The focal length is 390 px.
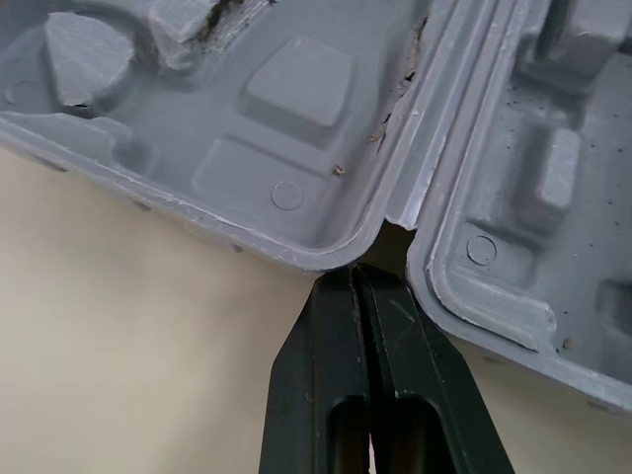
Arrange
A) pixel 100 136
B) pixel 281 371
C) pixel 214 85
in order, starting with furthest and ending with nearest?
1. pixel 214 85
2. pixel 100 136
3. pixel 281 371

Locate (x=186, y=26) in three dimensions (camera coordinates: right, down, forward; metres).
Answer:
(-0.036, -0.058, 0.104)

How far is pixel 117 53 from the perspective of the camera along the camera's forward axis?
0.103 metres

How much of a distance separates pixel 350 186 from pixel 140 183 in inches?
2.00

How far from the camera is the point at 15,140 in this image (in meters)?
0.080

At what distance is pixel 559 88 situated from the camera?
12.2 centimetres

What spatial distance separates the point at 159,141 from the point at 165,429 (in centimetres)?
7.5

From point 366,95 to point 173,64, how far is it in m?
0.057

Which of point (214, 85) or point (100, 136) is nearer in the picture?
point (100, 136)

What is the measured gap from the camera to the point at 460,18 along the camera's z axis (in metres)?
0.101

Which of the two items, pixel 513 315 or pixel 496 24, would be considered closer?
pixel 513 315

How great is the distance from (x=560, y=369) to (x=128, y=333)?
0.333 ft

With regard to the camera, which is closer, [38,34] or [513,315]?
[513,315]

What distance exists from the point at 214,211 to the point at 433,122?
5.2 cm

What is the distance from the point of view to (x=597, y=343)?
0.330 feet

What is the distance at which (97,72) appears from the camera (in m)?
0.103

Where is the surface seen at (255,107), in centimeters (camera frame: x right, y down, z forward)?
(-1.9, -3.9, 11.4)

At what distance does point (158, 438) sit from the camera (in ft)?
0.310

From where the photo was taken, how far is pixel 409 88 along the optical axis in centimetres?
9.4

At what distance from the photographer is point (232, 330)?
0.102 m

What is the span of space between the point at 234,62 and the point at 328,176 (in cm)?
4.9

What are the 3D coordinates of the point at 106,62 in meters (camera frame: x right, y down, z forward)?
(-0.057, -0.047, 0.103)

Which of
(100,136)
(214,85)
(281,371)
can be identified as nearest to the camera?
(281,371)
